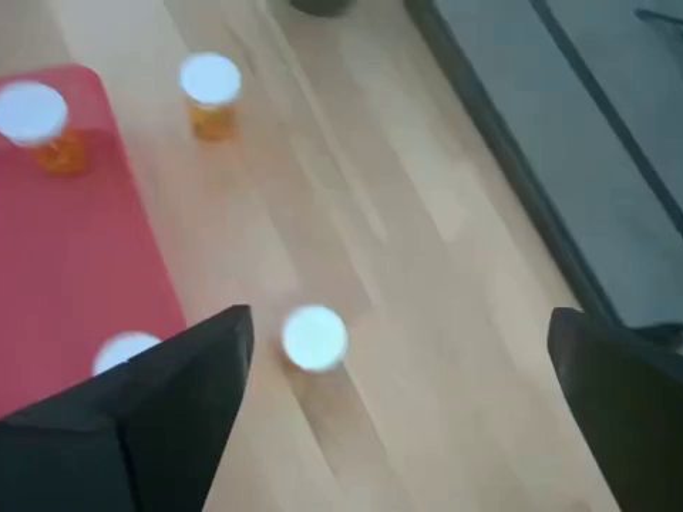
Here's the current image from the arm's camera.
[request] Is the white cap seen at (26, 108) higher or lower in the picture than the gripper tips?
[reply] In the picture, the white cap seen at (26, 108) appears higher than the gripper tips.
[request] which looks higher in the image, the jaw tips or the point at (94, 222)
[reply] The point at (94, 222) is higher in the image.
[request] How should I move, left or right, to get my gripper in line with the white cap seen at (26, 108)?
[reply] Easy: left.
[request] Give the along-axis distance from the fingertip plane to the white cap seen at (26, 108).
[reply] 9.2 in from the fingertips.
